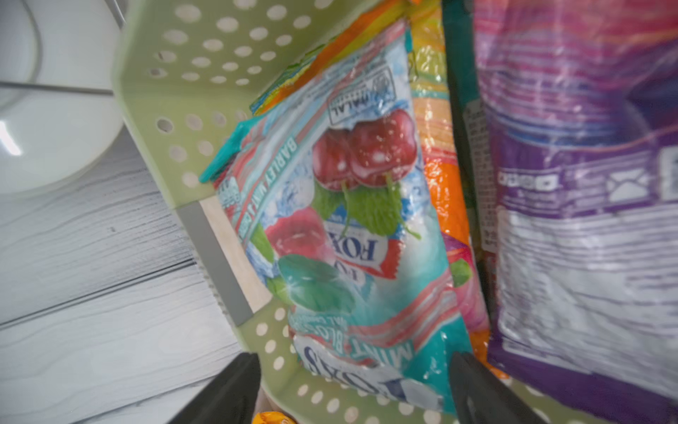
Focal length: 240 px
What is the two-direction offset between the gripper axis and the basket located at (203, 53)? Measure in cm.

left: 6.6 and up: 10.4

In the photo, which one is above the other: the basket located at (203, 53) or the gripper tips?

the basket located at (203, 53)

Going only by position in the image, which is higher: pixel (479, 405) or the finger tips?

the finger tips

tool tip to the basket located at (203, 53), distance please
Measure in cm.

14.1

